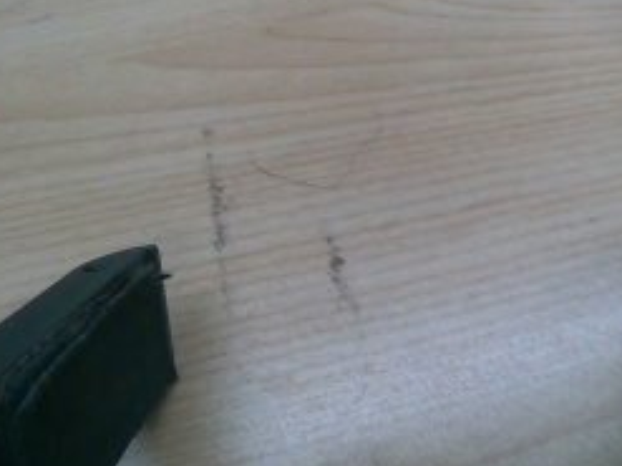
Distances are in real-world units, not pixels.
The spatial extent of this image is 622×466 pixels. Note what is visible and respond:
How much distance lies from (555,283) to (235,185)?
0.065 meters

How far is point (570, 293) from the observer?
9.5 cm

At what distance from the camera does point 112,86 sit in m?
0.128

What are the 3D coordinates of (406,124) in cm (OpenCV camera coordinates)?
(2.1, -2.3, 11.5)

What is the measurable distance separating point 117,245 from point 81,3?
7.0cm

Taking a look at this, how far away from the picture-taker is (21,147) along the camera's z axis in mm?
123

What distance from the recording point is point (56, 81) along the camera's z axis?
0.131 m

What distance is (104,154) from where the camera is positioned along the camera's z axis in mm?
120

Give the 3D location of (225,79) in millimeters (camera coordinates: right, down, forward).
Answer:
(-19, -35, 126)

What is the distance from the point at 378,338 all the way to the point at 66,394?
1.97 inches

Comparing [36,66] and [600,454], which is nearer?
[600,454]

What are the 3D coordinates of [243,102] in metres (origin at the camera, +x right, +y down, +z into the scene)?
(-0.015, -0.029, 0.123)

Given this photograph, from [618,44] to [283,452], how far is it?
0.114m

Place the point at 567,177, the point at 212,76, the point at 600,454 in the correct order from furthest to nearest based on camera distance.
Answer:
1. the point at 212,76
2. the point at 567,177
3. the point at 600,454

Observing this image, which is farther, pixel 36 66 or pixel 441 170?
pixel 36 66

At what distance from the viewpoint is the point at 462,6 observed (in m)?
0.130

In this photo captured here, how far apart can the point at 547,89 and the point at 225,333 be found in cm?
8.5

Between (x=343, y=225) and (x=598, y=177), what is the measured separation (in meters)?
0.053

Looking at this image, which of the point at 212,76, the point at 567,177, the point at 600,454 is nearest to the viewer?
the point at 600,454

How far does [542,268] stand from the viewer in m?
0.098

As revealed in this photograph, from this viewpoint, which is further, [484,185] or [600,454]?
[484,185]

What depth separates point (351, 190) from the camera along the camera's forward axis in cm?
11.0

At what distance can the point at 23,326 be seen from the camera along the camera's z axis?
0.066m
